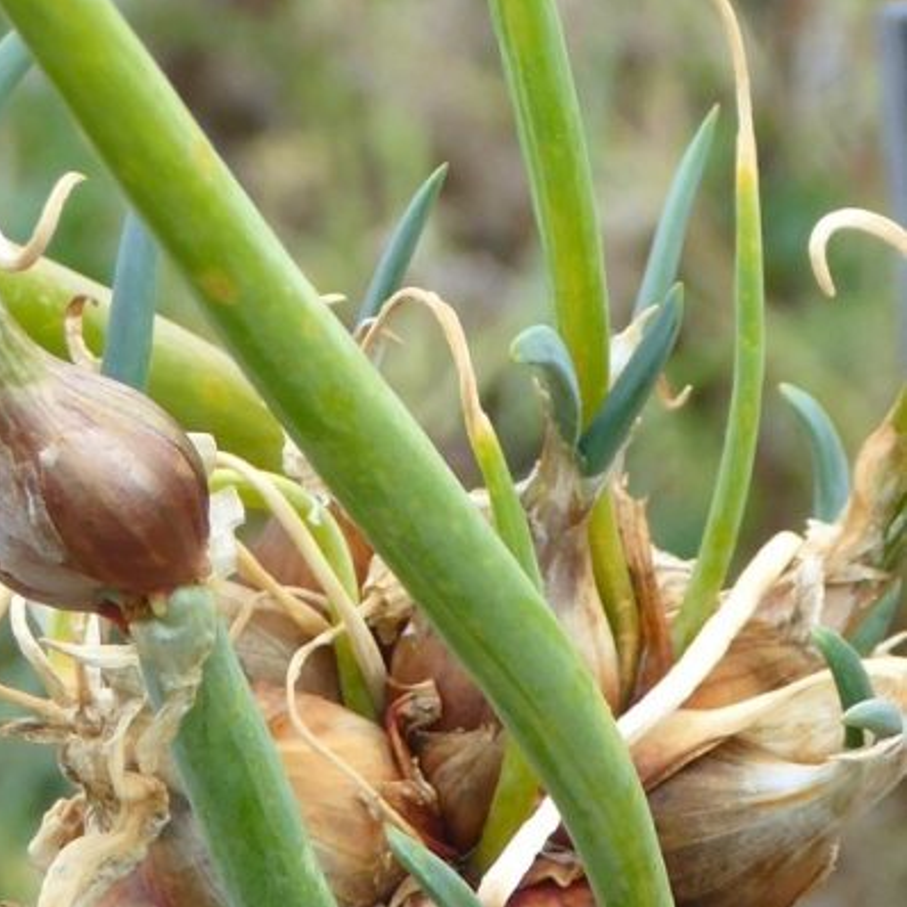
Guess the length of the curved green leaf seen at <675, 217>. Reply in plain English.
Along its longest axis, the curved green leaf seen at <675, 217> measures 1.6 cm.
